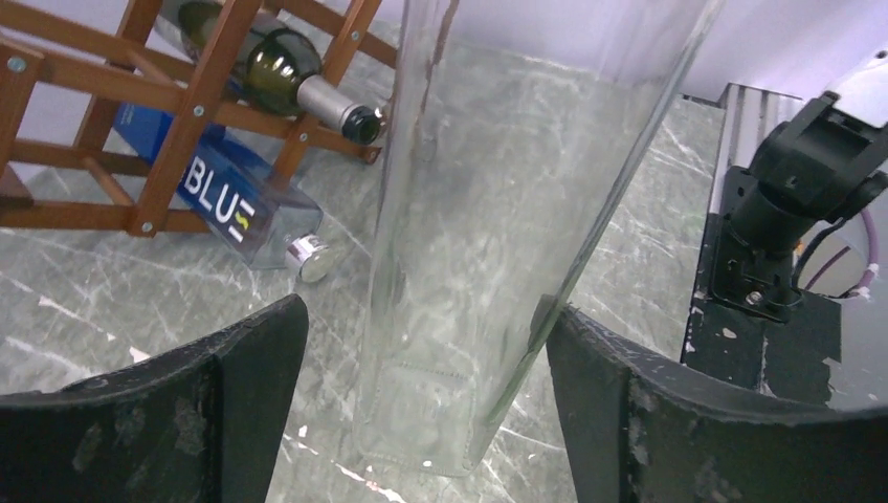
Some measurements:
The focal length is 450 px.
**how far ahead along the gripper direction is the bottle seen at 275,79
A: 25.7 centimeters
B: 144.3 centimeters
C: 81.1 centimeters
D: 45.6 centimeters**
A

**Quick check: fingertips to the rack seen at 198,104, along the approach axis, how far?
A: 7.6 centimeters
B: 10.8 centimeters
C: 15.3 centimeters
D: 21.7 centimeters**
D

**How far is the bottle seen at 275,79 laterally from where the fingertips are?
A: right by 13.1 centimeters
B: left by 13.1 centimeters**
B

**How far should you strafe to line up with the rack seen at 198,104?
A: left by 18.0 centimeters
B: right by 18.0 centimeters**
A

